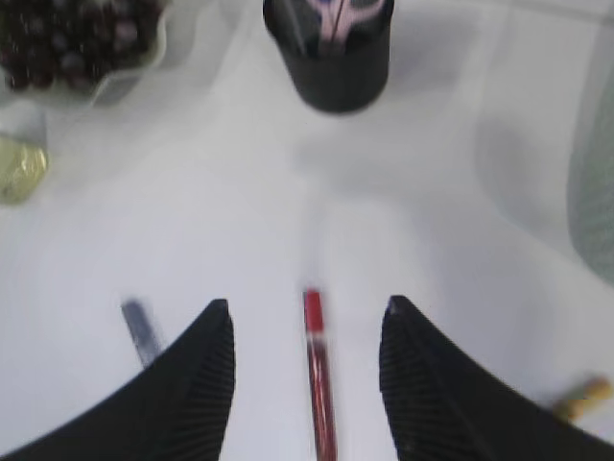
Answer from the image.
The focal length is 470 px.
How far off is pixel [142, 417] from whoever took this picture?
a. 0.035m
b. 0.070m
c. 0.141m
b. 0.070m
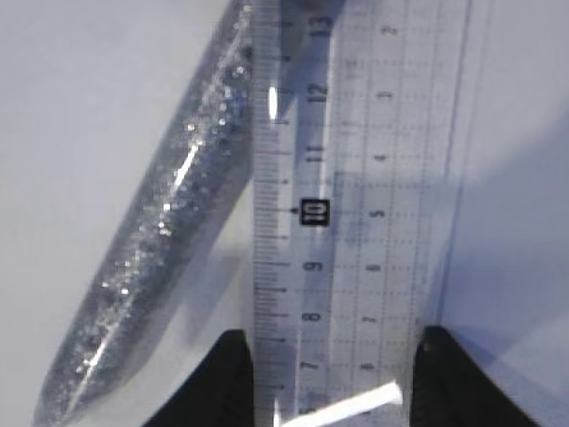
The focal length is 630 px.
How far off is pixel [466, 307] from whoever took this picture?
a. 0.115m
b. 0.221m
a. 0.115m
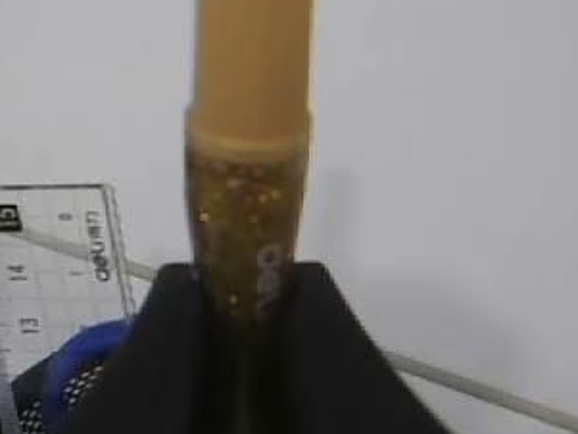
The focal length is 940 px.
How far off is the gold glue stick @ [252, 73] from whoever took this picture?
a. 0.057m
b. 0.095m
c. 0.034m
b. 0.095m
